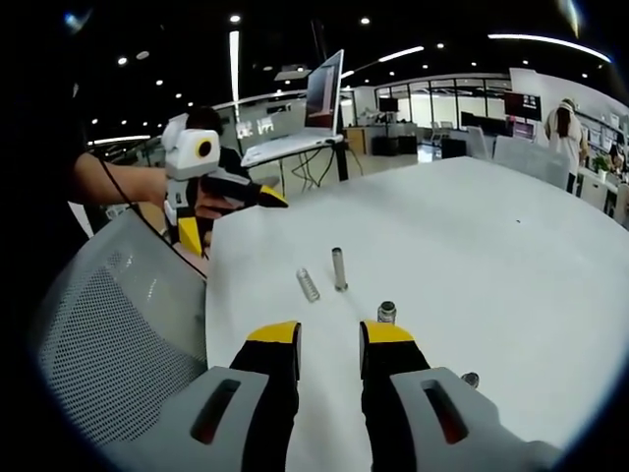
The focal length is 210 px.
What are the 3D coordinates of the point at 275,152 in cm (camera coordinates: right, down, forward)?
(-11.9, -19.7, 48.4)

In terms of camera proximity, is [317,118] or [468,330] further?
[317,118]

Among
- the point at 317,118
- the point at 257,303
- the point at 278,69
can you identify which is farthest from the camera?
the point at 278,69

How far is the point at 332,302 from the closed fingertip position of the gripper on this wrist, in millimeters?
118

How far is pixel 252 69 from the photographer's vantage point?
369.1cm

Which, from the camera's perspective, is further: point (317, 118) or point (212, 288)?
point (317, 118)

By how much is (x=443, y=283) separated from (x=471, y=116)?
541.5 cm

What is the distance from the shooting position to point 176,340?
175 millimetres

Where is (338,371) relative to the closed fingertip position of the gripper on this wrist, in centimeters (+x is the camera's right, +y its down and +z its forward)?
(1.0, 6.7, 3.6)

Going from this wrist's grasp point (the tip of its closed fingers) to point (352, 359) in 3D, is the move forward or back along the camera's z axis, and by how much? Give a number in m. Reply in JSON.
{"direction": "forward", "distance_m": 0.045}

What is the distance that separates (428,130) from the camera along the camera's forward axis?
15.354ft

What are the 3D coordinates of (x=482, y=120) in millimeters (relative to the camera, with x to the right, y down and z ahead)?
(3654, -2570, 3216)

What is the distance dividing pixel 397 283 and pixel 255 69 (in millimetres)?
5612

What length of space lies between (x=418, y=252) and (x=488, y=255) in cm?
12.7

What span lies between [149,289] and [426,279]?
1.169ft

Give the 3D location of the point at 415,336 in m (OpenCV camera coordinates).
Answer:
(0.094, 0.107, 0.179)

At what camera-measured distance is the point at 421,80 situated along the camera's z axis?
430.8 centimetres

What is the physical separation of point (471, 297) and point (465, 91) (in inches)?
245.29

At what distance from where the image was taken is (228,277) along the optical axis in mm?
308

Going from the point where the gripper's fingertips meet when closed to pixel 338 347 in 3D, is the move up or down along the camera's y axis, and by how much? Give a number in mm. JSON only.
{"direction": "down", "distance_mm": 54}

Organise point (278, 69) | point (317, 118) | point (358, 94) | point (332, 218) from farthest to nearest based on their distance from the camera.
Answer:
point (358, 94)
point (278, 69)
point (317, 118)
point (332, 218)

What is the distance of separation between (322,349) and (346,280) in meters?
0.106

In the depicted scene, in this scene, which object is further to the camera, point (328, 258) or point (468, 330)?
point (328, 258)

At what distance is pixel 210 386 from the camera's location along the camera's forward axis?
47 millimetres

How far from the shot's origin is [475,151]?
196.8 cm

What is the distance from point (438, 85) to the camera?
4.059 metres

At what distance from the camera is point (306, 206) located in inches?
20.54
